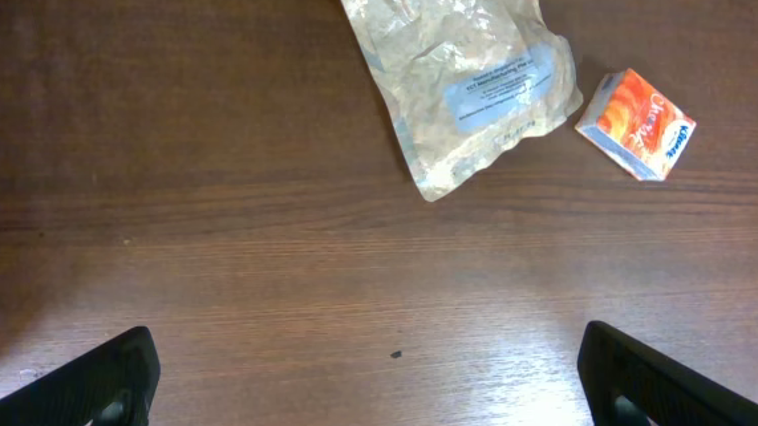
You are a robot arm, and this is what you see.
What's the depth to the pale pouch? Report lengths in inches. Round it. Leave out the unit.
11

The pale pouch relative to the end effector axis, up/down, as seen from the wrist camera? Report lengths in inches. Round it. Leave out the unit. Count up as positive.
1

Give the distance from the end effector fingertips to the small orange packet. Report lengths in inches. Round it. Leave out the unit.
12

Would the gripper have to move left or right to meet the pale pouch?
right

